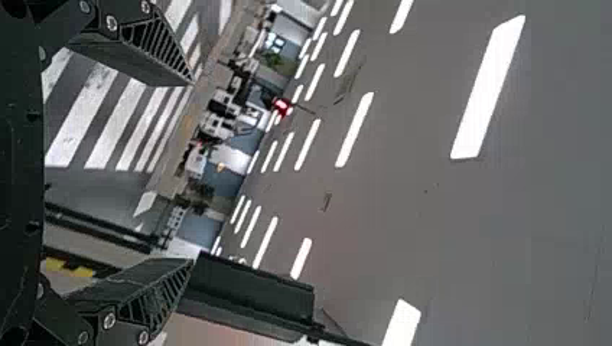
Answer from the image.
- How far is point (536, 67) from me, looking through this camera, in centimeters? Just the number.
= 206.5
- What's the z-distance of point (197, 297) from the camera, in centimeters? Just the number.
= 146.8
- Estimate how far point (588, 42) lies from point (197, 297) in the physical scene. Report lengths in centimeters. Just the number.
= 256.0
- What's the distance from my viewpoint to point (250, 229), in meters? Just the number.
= 8.560
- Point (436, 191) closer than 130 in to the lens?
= yes
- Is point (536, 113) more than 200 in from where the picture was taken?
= no
